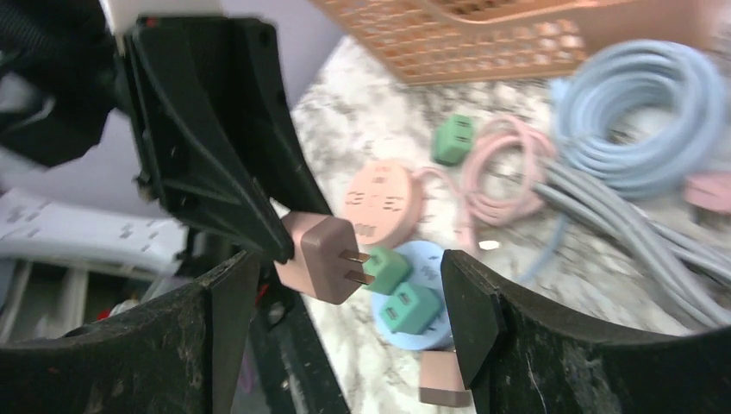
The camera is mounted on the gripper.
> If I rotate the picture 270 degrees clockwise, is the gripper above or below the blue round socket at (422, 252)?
below
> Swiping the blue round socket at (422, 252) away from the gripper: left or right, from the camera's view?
right
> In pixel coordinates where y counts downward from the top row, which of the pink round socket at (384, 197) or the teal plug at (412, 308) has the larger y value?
the teal plug
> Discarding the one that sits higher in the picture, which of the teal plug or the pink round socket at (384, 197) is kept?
the teal plug
